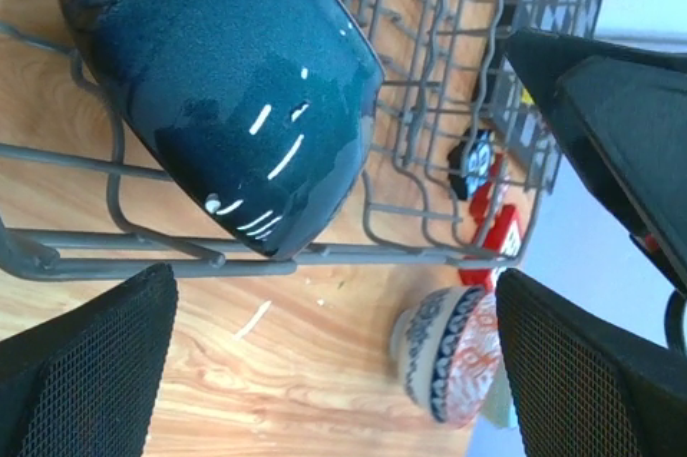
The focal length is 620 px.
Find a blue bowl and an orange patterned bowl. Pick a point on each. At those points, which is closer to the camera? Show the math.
Blue bowl: pixel (220, 40), depth ≈ 16.8 cm
Orange patterned bowl: pixel (443, 333), depth ≈ 47.8 cm
Compare the depths: 16.8 < 47.8
Answer: blue bowl
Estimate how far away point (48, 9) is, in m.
0.22
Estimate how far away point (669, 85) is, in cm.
16.3
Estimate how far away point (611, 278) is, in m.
0.84
